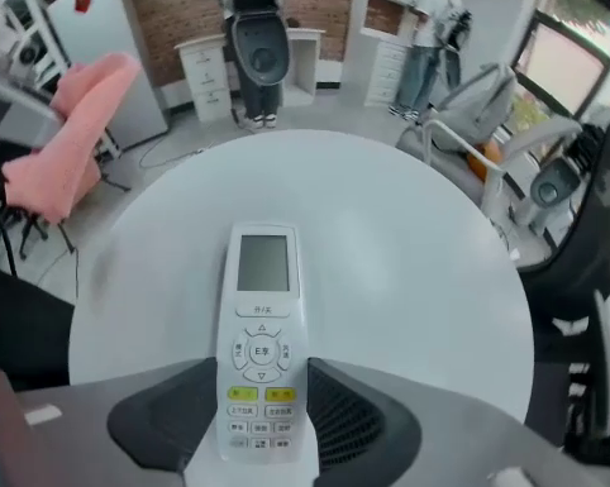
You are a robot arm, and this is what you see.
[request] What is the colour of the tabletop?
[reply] The tabletop is white.
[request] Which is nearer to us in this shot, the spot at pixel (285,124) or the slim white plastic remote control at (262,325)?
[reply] the slim white plastic remote control at (262,325)
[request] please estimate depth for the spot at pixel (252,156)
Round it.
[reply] 0.23 m
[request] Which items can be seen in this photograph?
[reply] The photograph shows a remote control, a round table, gripper fingers, chairs, white drawer units, a pink cloth-like item and people standing in the background.
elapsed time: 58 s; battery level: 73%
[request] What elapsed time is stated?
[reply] The stated elapsed time is 58 s.
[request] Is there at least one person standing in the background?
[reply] Yes, there is.
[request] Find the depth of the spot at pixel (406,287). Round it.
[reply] 0.17 m
